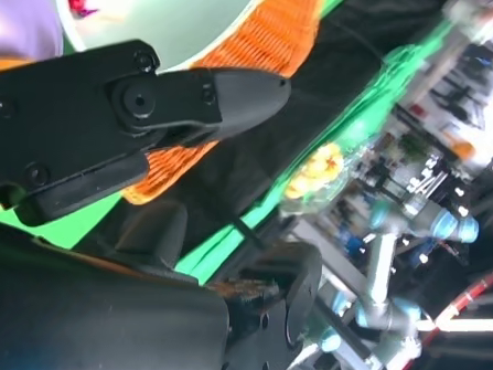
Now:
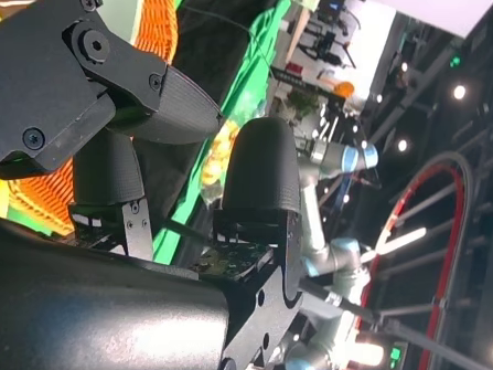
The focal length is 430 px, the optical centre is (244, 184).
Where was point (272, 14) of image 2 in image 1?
[417, 52]
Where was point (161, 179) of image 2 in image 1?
[247, 176]
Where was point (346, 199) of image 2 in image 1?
[424, 259]
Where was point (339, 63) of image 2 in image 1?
[468, 121]
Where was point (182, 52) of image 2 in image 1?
[311, 61]
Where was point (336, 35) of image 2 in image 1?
[475, 92]
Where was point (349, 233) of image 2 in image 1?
[414, 295]
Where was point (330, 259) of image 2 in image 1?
[385, 316]
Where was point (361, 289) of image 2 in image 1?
[405, 361]
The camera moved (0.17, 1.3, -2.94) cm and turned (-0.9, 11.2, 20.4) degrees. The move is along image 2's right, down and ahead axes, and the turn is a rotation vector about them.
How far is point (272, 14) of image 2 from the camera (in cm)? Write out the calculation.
In image 1: (417, 52)
Lens distortion: small
Corrected for the turn = (417, 52) rotated by (0.9, -11.2, -20.4) degrees = (273, 15)
Shift in x = 273 - 272 = 1 px, too small to triangulate
Depth ≈ 118.9 cm
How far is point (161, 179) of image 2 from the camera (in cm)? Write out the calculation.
In image 1: (247, 176)
Lens distortion: small
Corrected for the turn = (247, 176) rotated by (0.9, -11.2, -20.4) degrees = (159, 184)
Shift in y = 184 - 179 = 5 px, too small to triangulate
Depth ≈ 98.6 cm
